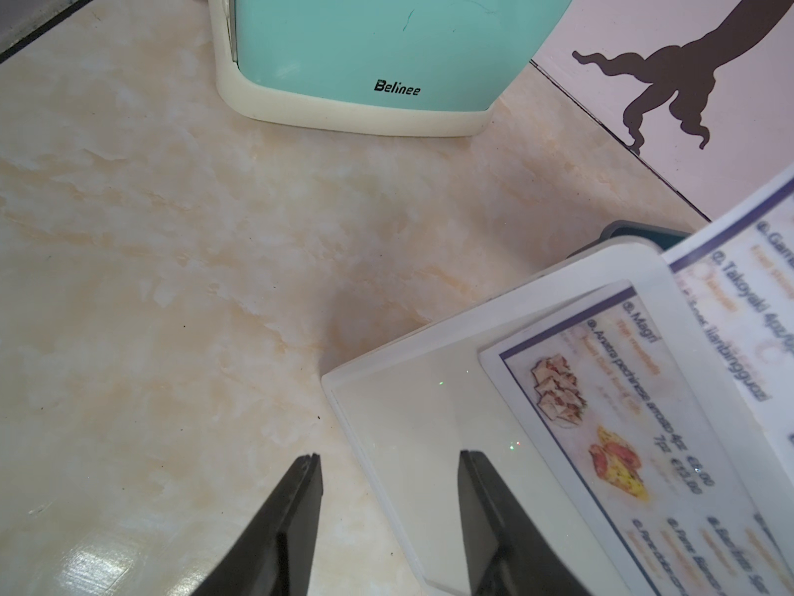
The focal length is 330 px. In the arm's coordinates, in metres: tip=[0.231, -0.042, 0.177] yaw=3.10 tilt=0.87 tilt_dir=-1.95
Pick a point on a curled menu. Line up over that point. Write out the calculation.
Curled menu: pixel (765, 271)
Going straight down, the gripper lands at: (301, 437)
Gap right in the image ≈ 0.089 m
Gap up in the image ≈ 0.050 m
Image right, in the arm's axes = (cos(yaw), sin(yaw)) = (cos(3.10), sin(3.10)) = (-0.999, 0.042)
Image up, in the arm's axes = (-sin(yaw), cos(yaw)) = (-0.042, -0.999)
Move = gap right × image right + gap up × image up = 0.089 × (-0.999, 0.042) + 0.050 × (-0.042, -0.999) = (-0.091, -0.046) m
New position = tip + move = (0.231, -0.042) + (-0.091, -0.046) = (0.140, -0.088) m
Length of the move = √((-0.091)² + (-0.046)²) = 0.102 m
Lined up already (within 0.02 m)? 0.102 ≥ 0.02, so no
